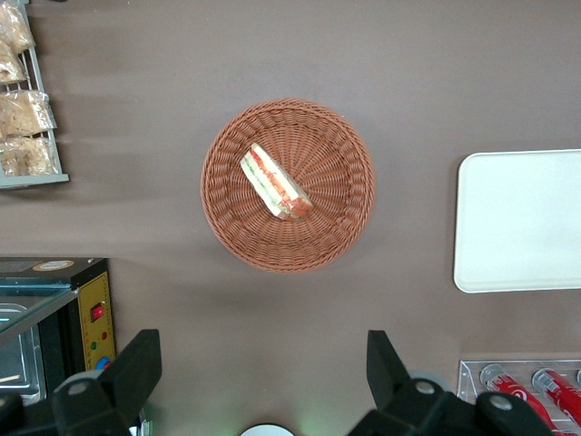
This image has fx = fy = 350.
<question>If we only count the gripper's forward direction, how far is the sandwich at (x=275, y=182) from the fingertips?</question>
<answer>Estimated 39.4 centimetres.</answer>
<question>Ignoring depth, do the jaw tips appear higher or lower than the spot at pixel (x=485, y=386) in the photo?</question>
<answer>The jaw tips are higher in the photo.</answer>
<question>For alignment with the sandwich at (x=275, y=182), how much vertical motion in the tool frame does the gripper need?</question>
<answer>Approximately 5.1 centimetres up.</answer>
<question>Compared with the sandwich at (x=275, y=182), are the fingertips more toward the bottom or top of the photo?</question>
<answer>The fingertips are closer to the bottom edge than the sandwich at (x=275, y=182).</answer>
